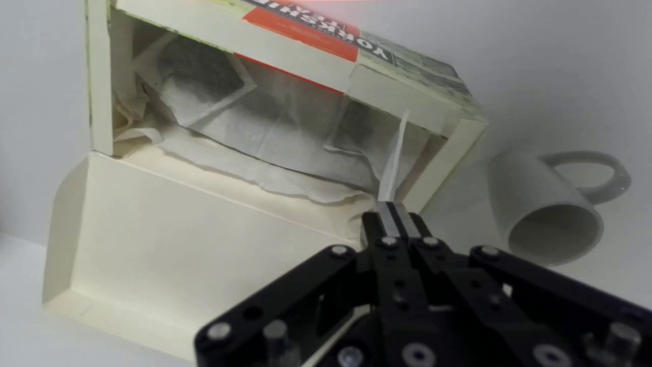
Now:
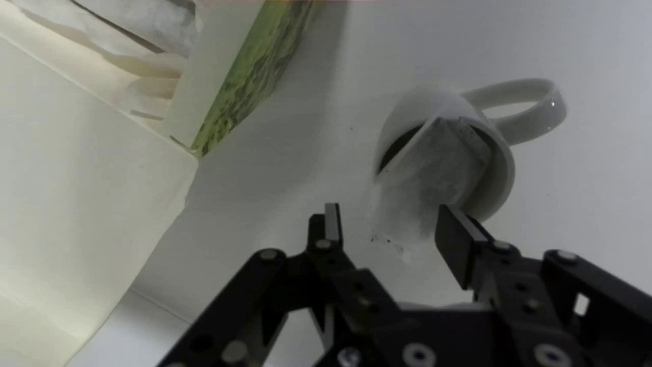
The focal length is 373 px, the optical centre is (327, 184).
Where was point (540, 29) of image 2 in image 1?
[594, 103]
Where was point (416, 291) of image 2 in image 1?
hidden
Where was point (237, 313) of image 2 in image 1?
on the gripper
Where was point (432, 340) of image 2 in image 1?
on the gripper
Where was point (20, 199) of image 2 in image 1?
hidden
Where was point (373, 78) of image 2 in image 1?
[469, 154]
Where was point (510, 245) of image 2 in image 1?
on the gripper
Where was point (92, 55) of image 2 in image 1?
[307, 205]
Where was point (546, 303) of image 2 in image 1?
on the gripper
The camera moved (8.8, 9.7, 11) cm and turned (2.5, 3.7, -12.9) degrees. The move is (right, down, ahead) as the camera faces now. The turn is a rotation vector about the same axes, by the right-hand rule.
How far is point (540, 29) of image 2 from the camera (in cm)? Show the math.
Match in image 1: (594, 103)
Lens distortion: small
Without the rotation = (594, 103) rotated by (-2.5, -3.7, 12.9) degrees = (567, 179)
Parallax in y = 179 - 29 = 150 px
Pixels from centre = 179 - 184 = -5 px
Depth = (focal length * move down - pixels from centre * move ahead) / parallax = (373 * 9.7 - (-5) * 11) / 150 = (3618.1 - (-55)) / 150 = 3673.1 / 150 = 24.5 cm
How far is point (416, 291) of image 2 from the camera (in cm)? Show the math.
Match in image 1: hidden, so can't triangulate
Depth by eye ~ 39.2 cm
